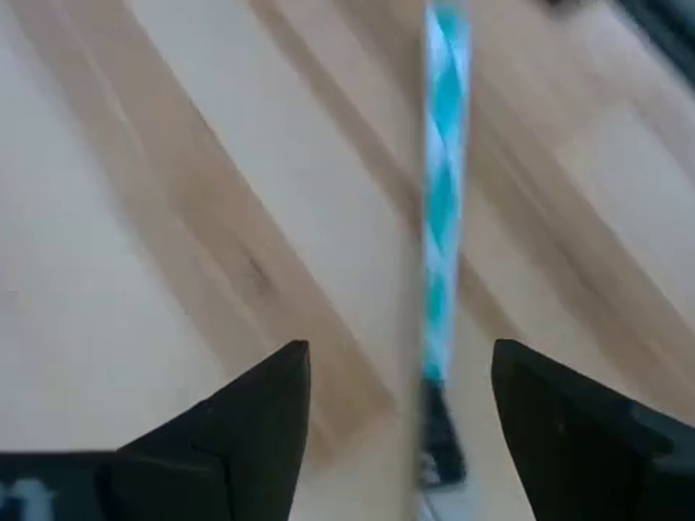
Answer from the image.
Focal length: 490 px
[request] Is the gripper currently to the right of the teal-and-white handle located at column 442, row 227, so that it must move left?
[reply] No.
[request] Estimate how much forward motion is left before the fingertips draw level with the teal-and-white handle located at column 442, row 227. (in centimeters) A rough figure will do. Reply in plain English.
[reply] The teal-and-white handle located at column 442, row 227 lies ahead of the gripper tips, along the gripper axis, by 5 centimeters.
